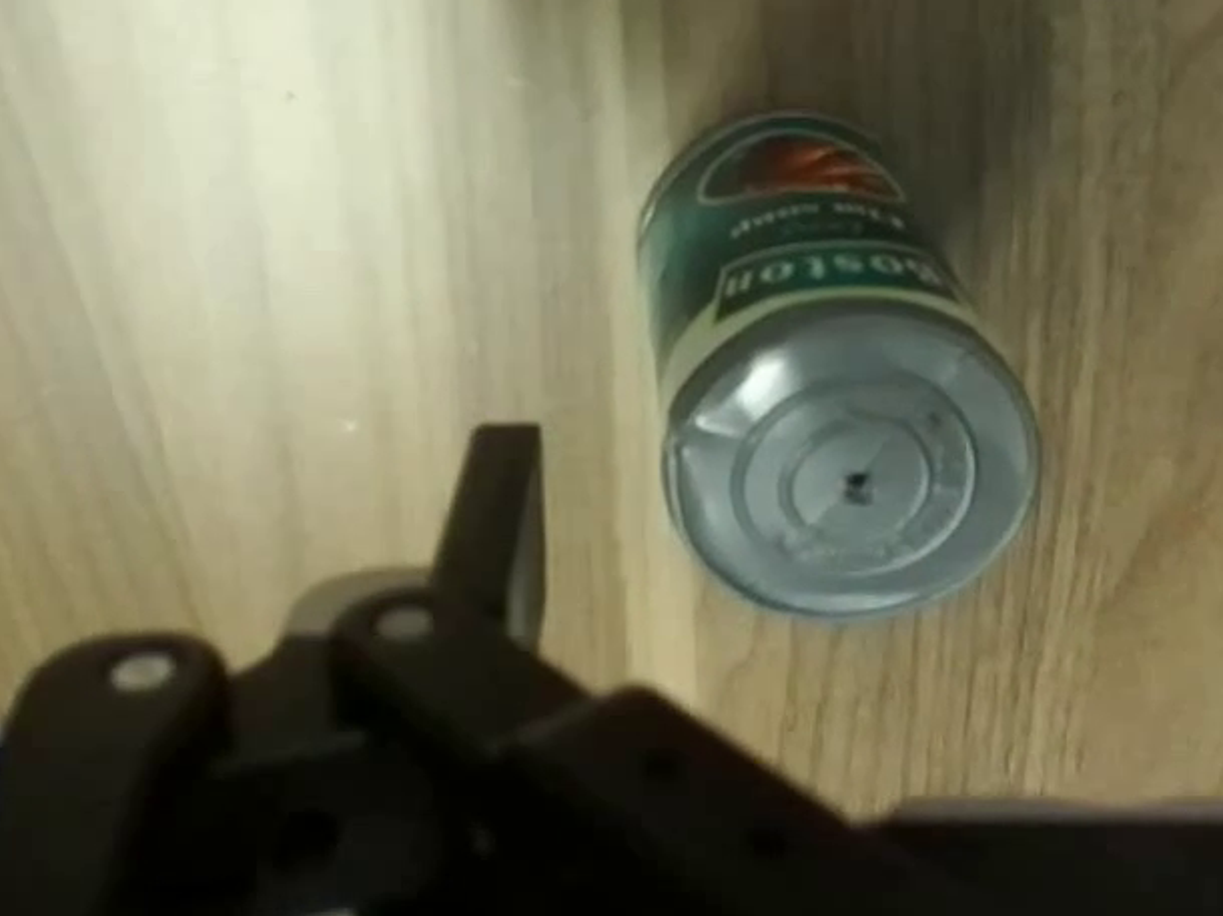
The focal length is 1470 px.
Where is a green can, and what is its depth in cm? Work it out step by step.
Location: (845, 367)
Endpoints: (661, 465), (958, 285)
Apparent span = √((958 - 661)² + (465 - 285)²) = 347 px
True span ≈ 4.1 cm
Depth = focal length · true span / apparent span = 1470 · 4.1 / 347 = 17.4 cm
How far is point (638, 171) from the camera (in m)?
0.224
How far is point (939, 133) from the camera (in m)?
0.224
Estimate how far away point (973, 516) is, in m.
0.177
